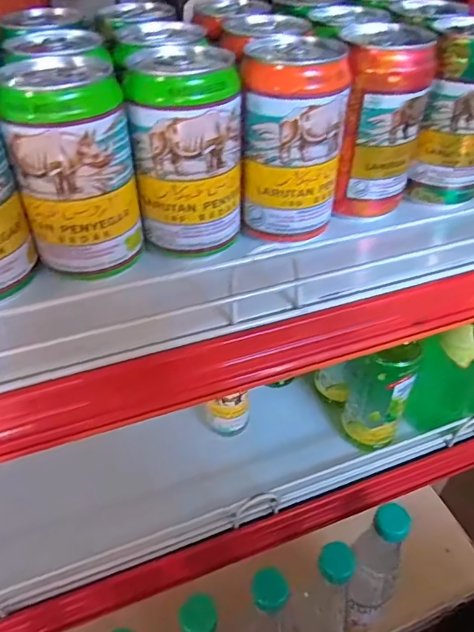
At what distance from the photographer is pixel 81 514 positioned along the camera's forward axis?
48.3cm

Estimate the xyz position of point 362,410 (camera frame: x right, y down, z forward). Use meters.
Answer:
(0.118, 0.089, 0.462)

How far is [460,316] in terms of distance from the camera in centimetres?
32.4

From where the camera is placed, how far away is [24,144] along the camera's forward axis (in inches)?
9.39

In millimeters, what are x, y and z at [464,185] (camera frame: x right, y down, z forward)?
(165, -95, 358)

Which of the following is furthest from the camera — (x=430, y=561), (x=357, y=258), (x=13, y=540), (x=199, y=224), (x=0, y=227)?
(x=430, y=561)

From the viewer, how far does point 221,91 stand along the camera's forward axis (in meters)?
0.258

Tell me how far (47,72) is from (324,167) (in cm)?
16.1

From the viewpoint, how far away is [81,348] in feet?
1.018

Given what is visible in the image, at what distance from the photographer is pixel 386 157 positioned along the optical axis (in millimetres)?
322

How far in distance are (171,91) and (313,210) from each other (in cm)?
11.2

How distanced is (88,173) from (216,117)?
74 mm

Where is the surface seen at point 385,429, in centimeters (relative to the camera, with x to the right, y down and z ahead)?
(14.1, 10.8, 46.9)

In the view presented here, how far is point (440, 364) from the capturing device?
17.99 inches

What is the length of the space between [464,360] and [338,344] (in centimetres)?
17.9

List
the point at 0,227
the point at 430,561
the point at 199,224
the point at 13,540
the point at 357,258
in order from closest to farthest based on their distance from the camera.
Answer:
1. the point at 0,227
2. the point at 199,224
3. the point at 357,258
4. the point at 13,540
5. the point at 430,561

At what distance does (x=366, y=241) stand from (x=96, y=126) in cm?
22.5

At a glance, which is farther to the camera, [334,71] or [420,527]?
[420,527]

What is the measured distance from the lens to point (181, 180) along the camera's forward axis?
0.899 feet

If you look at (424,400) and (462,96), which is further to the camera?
(424,400)

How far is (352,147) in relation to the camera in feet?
1.038

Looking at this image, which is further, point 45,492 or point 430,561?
point 430,561

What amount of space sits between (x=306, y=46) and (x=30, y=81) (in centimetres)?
15.4
